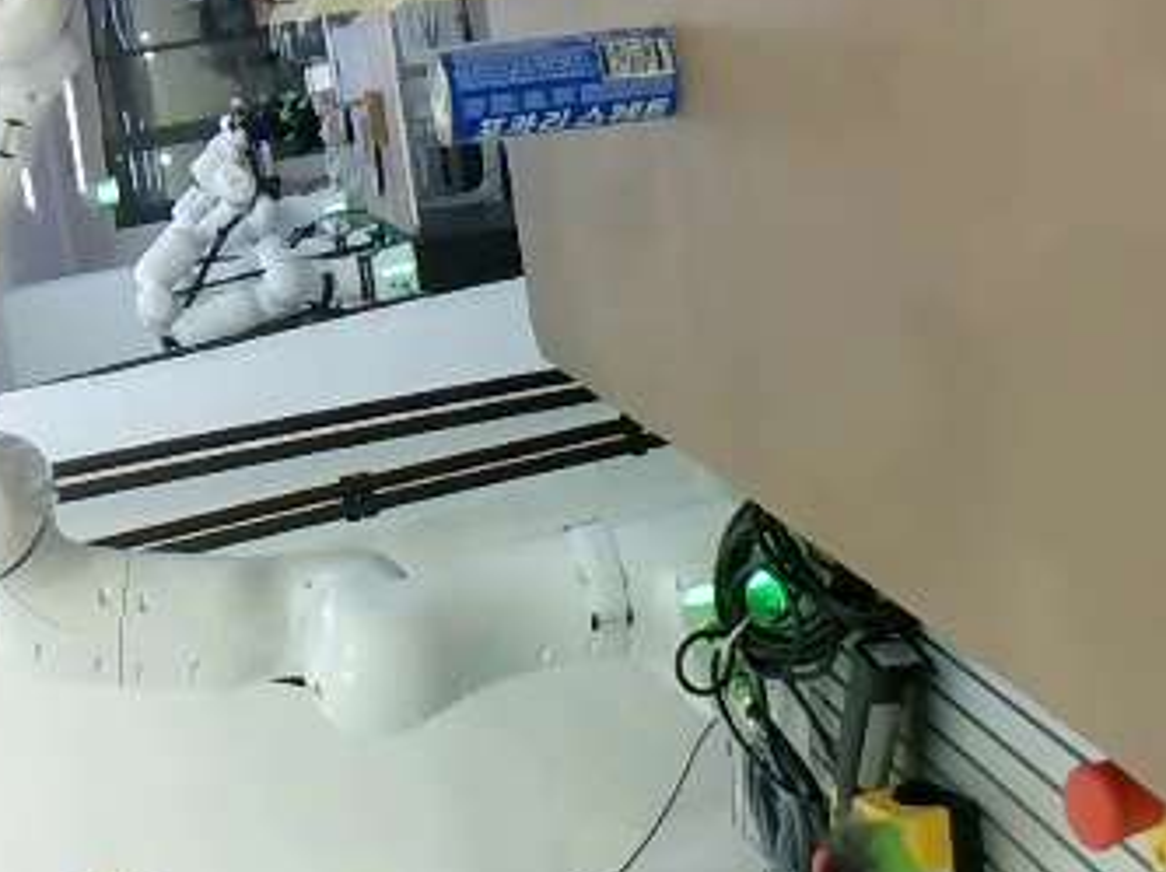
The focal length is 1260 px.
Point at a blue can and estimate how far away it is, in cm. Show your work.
Position in the image: (583, 82)
Edges: (431, 98), (679, 71)
Size in the image = √((679 - 431)² + (98 - 71)²) = 249 px
Physical size ≈ 13.9 cm
Distance from the camera = focal length · physical size / size in the image = 1260 · 13.9 / 249 = 70.3 cm
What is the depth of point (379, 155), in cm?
329.6
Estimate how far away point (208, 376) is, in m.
2.059
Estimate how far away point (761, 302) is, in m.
0.636
